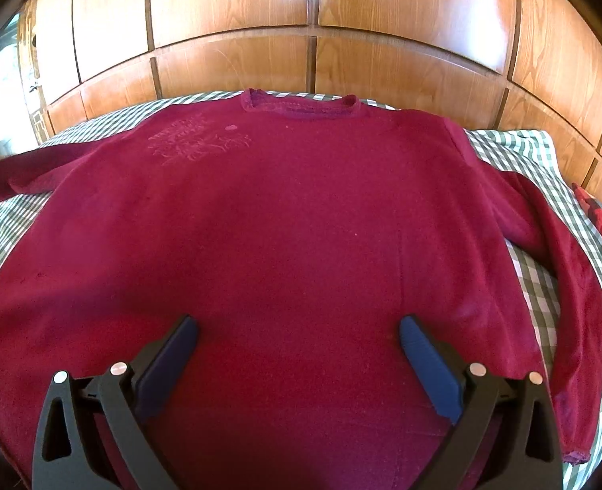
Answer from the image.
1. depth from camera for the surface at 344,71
40.7 cm
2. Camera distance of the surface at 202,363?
9.0 cm
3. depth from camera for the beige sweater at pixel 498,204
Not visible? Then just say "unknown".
unknown
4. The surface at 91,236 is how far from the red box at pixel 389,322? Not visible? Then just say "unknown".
unknown
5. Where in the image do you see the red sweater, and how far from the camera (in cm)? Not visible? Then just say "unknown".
281,230, 13.5 cm
